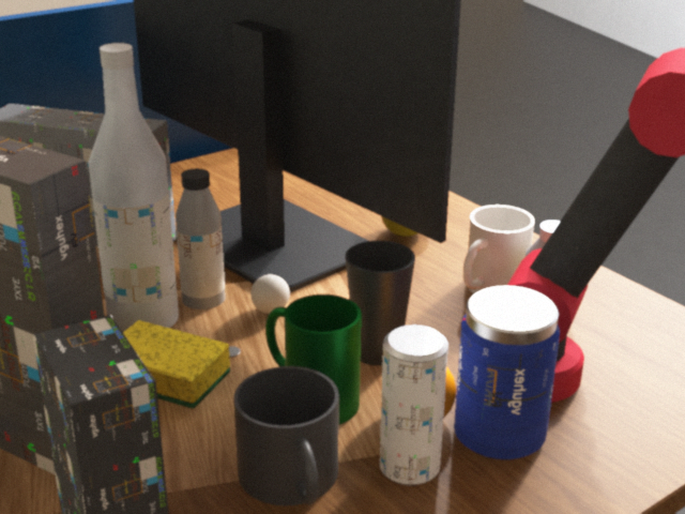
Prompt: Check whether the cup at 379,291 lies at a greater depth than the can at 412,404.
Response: Yes.

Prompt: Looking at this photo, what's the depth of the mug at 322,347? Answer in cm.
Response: 87.9

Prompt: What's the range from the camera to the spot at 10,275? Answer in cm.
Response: 77.7

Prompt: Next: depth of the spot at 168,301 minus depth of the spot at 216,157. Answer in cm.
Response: -44.3

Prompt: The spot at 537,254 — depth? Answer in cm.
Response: 95.9

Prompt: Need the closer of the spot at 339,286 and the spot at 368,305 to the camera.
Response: spot at 368,305

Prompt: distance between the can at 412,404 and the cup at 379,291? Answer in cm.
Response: 17.9

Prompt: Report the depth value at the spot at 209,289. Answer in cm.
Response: 109.8

